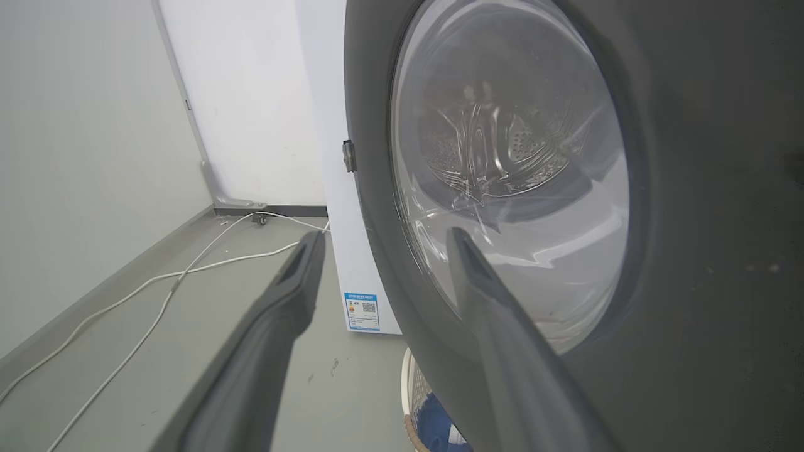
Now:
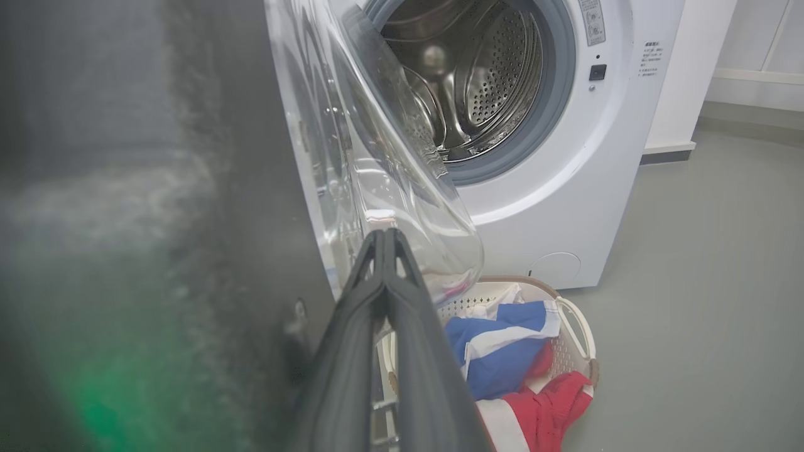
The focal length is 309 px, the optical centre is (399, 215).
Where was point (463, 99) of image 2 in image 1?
[504, 135]
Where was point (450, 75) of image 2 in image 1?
[493, 110]
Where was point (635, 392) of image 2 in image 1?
out of view
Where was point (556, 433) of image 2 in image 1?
out of view
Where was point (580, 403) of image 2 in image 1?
out of view
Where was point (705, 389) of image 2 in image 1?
out of view
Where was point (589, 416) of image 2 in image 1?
out of view
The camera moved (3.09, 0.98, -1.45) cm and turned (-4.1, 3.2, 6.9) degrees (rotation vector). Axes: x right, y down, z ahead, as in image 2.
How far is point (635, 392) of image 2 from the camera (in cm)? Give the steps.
In image 1: out of view, so can't triangulate
Depth by eye ~ 51.7 cm
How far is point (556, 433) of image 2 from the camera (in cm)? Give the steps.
In image 1: out of view, so can't triangulate
Depth by eye ~ 36.9 cm
